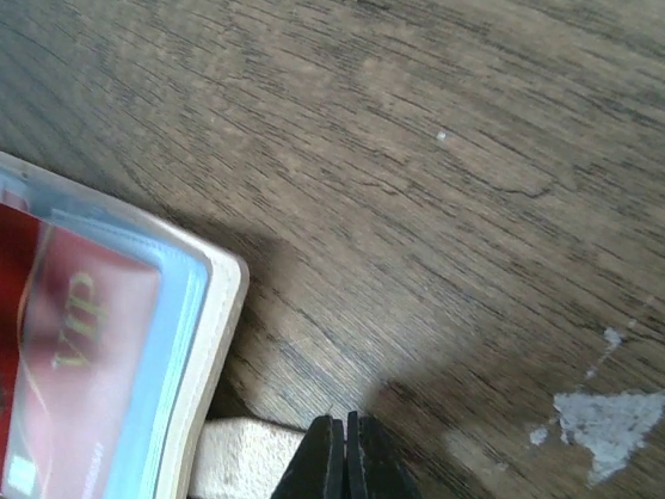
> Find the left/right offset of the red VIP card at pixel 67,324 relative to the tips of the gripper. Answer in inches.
Left by 3 inches.
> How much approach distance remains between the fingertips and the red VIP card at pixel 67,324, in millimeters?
34 millimeters.
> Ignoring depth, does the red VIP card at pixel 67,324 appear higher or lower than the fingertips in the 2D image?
Higher.
